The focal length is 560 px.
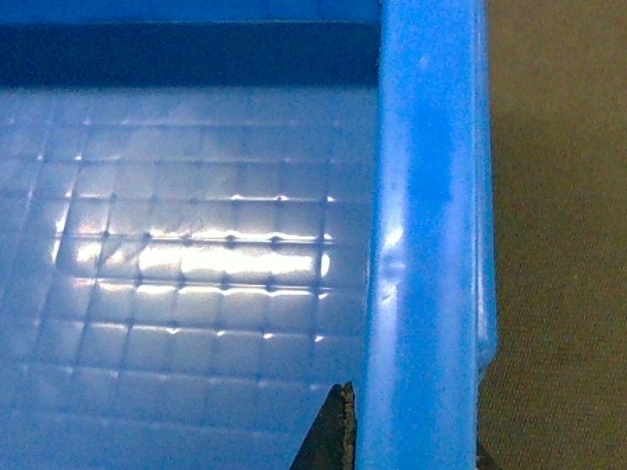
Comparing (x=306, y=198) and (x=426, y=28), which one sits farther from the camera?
(x=306, y=198)

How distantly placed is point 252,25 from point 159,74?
0.179 feet

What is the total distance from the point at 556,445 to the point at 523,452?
1.5cm

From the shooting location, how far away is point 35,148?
11.49 inches

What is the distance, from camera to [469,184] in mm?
80

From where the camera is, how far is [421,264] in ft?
0.251

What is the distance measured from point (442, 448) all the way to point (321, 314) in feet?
0.563

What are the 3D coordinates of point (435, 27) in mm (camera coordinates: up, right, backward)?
(33, 19, -89)

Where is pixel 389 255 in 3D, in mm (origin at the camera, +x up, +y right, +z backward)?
(-3, 11, -78)

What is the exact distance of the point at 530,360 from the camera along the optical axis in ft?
0.830

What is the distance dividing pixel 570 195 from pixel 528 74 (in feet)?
0.271

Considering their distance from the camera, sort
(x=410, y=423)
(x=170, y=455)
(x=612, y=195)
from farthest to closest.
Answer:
1. (x=612, y=195)
2. (x=170, y=455)
3. (x=410, y=423)

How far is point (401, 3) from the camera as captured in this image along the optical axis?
9.2 cm

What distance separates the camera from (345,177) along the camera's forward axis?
0.260m

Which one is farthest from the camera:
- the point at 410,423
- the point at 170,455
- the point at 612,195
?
the point at 612,195

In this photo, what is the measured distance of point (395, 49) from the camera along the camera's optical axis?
89 millimetres

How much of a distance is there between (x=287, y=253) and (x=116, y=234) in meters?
0.085

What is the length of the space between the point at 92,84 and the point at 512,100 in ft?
0.756

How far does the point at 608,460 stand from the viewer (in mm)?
231

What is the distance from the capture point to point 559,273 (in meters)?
0.270

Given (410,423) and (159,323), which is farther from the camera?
(159,323)

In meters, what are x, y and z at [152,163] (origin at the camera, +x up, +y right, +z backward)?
(0.035, -0.080, -0.279)

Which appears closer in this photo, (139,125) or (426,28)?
(426,28)
